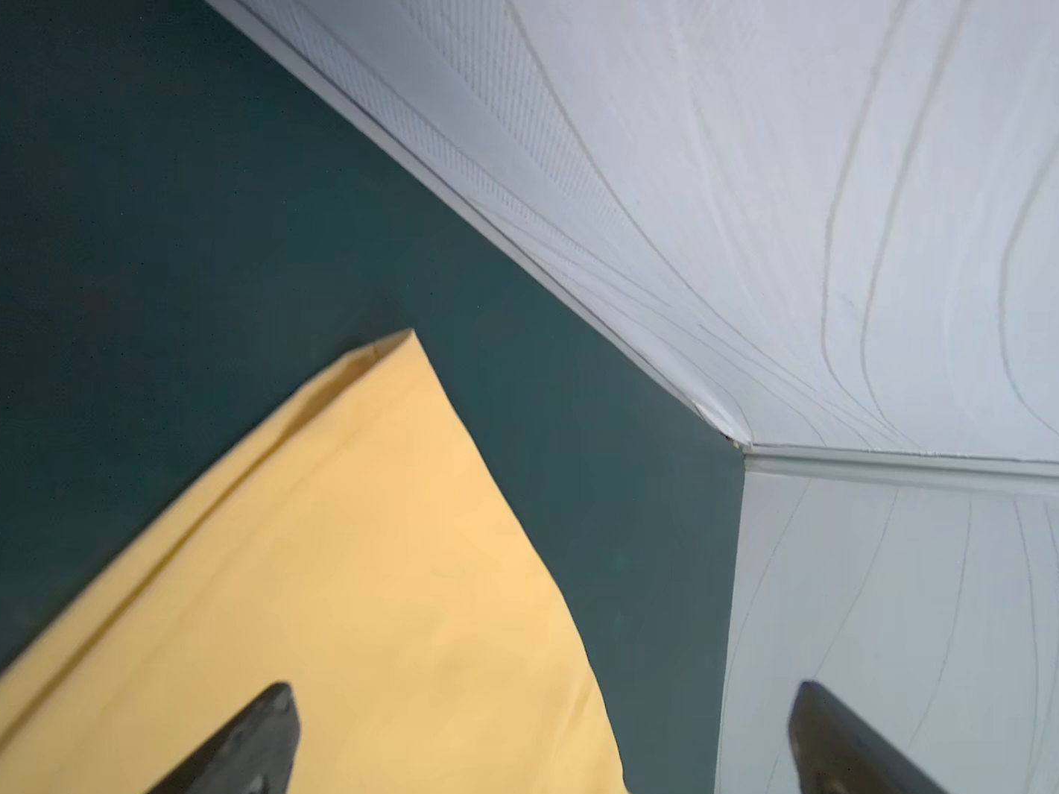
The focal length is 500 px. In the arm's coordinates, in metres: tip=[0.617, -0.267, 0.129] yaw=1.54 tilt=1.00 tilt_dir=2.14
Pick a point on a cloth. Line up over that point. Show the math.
Cloth: pixel (343, 569)
Spot straight below the gripper: (255, 609)
Offset right in the picture ≈ 0.032 m
Offset up in the picture ≈ 0.006 m
Picture right, in the arm's axes = (cos(yaw), sin(yaw)) = (cos(1.54), sin(1.54)) = (0.031, 1.000)
Picture up, in the arm's axes = (-sin(yaw), cos(yaw)) = (-1.000, 0.031)
Move = offset right × picture right + offset up × picture up = 0.032 × (0.031, 1.000) + 0.006 × (-1.000, 0.031) = (-0.005, 0.032) m
New position = tip + move = (0.617, -0.267) + (-0.005, 0.032) = (0.612, -0.235) m
Length of the move = √((-0.005)² + 0.032²) = 0.032 m
Lined up before the move (within 0.02 m)? 0.032 ≥ 0.02, so no
